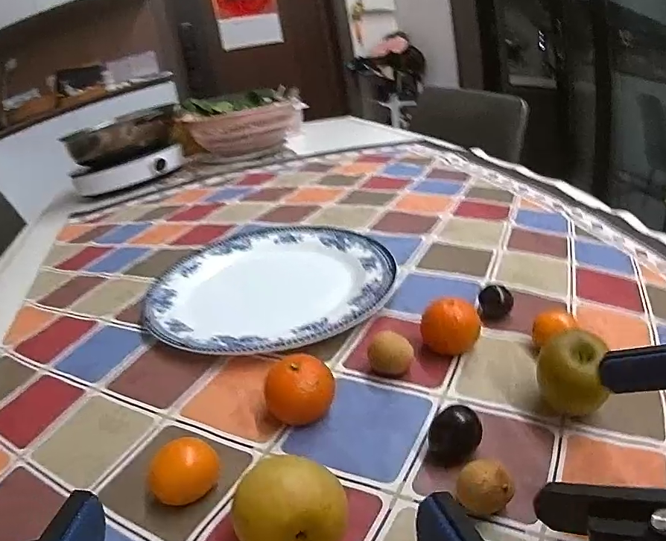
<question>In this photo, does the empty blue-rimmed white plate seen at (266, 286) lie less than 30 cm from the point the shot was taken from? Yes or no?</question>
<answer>No</answer>
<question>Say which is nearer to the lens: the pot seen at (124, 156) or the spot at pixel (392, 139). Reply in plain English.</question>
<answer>Of the pot seen at (124, 156) and the spot at pixel (392, 139), the camera is closer to the pot seen at (124, 156).</answer>
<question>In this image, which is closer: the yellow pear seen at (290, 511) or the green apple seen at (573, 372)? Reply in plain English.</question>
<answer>Checking the yellow pear seen at (290, 511) against the green apple seen at (573, 372), the one with less depth is the yellow pear.</answer>
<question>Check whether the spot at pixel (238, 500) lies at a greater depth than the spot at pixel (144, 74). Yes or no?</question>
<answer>No</answer>
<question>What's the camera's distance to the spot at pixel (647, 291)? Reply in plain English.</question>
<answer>Judging by eye, the spot at pixel (647, 291) is 36.2 cm from the camera.</answer>
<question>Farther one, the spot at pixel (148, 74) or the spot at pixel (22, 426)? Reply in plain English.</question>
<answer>In terms of distance to the camera, between the spot at pixel (148, 74) and the spot at pixel (22, 426) the larger belongs to the spot at pixel (148, 74).</answer>
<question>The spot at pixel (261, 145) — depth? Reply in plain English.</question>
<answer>The picture puts the spot at pixel (261, 145) at a depth of 91.2 cm.</answer>
